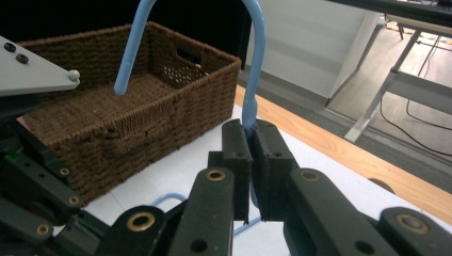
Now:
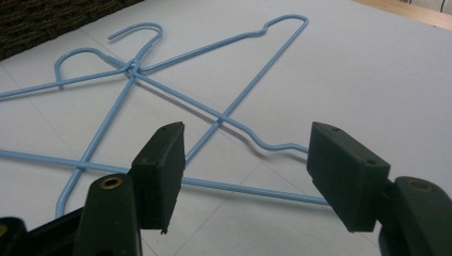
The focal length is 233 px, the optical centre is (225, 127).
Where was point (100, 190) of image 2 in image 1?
on the gripper
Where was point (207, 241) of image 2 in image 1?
out of view
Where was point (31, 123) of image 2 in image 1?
out of view
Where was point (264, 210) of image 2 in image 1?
out of view
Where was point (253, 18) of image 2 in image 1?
hidden
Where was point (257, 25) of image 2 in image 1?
hidden
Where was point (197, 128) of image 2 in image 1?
out of view
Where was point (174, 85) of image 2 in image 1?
out of view
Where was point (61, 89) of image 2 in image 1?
out of view
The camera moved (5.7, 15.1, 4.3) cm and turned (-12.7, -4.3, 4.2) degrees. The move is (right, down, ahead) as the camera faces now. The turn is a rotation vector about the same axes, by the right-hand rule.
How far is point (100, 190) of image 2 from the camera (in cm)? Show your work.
Match in image 1: it moves with the camera, so can't triangulate
Depth ≈ 6.4 cm
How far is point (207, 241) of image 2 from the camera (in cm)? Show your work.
Match in image 1: out of view, so can't triangulate
Depth ≈ 14.1 cm
